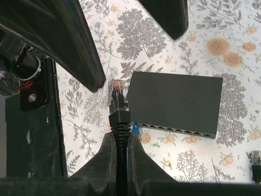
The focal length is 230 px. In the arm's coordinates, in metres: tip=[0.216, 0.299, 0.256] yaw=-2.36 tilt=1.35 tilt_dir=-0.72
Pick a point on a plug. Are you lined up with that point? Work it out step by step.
Plug: at (117, 97)
Going straight down, the gripper lands at: (123, 138)
Offset right in the image ≈ 0.003 m
Offset up in the image ≈ 0.018 m
Image right, in the arm's axes = (cos(yaw), sin(yaw)) = (cos(-2.36), sin(-2.36)) = (-0.710, -0.704)
Image up, in the arm's axes = (-sin(yaw), cos(yaw)) = (0.704, -0.710)
Move = offset right × image right + offset up × image up = 0.003 × (-0.710, -0.704) + 0.018 × (0.704, -0.710) = (0.011, -0.015) m
Target = tip + move = (0.216, 0.299) + (0.011, -0.015) = (0.227, 0.284) m
Length of the move = √(0.011² + (-0.015)²) = 0.019 m
Lined up (within 0.02 m)? 0.019 < 0.02, so yes
